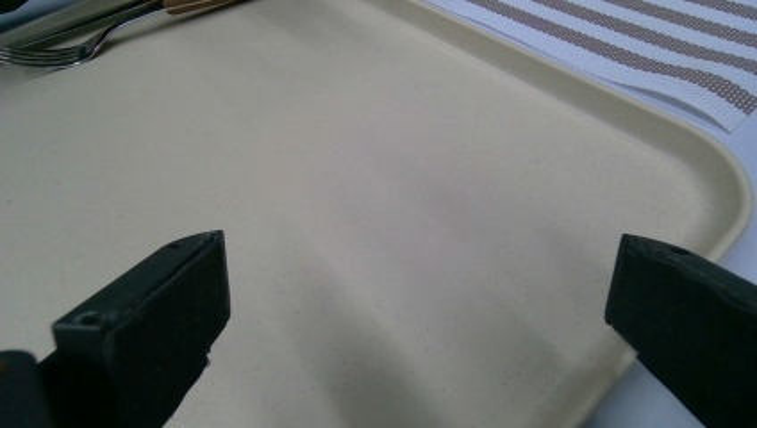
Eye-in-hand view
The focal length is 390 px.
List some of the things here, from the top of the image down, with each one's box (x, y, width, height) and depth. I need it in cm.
beige tray: [0, 0, 750, 428], 14.9 cm
striped placemat: [427, 0, 330, 132], 18.0 cm
silver fork: [0, 0, 236, 68], 25.2 cm

